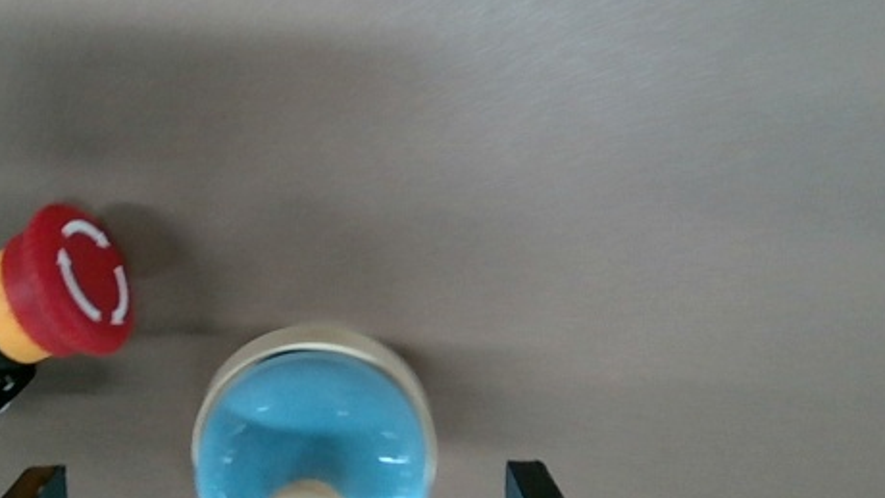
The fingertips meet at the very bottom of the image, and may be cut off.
| left or right from the gripper to the red-capped button at (64, 270) | Left. |
| the red-capped button at (64, 270) along-axis distance ahead of gripper | 13 mm. |
| Wrist camera up/down from the gripper's centerline toward the red-capped button at (64, 270) | Up. |
